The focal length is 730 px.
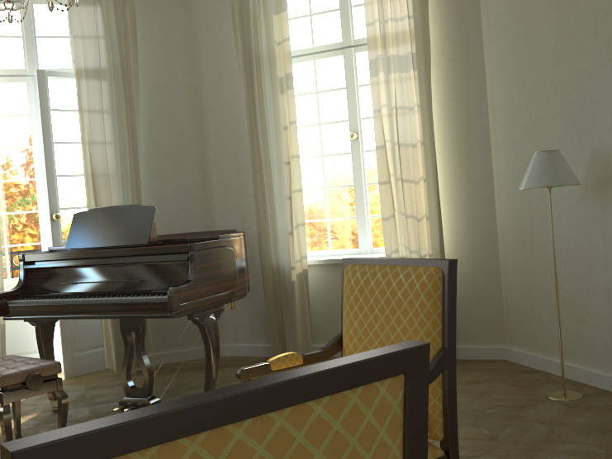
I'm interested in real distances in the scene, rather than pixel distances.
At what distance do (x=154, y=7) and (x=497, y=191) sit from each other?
3524 mm

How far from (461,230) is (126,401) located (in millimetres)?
2831

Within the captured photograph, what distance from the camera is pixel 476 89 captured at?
18.6 ft

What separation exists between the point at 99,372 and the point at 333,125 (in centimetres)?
304

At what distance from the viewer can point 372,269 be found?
303 cm

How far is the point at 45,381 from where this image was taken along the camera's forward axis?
4345mm

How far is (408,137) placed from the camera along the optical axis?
5.75 metres

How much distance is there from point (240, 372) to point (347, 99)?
4.00m

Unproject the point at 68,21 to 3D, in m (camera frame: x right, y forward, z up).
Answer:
(-2.16, 6.78, 1.90)

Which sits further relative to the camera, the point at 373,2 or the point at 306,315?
the point at 306,315

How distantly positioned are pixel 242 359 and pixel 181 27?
10.1ft

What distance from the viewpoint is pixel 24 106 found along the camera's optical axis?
6.68 metres

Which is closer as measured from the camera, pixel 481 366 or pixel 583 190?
pixel 583 190

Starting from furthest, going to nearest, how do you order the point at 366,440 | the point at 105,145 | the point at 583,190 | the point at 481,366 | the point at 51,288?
the point at 105,145
the point at 481,366
the point at 51,288
the point at 583,190
the point at 366,440

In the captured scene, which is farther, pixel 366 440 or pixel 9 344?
pixel 9 344

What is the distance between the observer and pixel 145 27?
6694 mm

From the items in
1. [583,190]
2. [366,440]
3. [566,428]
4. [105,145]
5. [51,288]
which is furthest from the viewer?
[105,145]

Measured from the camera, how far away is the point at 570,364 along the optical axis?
4.96 metres

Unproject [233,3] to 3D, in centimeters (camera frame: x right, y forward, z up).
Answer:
(-63, 640, 197)

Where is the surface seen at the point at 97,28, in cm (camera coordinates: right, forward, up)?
(-179, 636, 173)

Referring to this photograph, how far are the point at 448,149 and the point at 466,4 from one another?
114 centimetres

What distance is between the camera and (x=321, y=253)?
6.71m

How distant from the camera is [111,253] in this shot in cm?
489
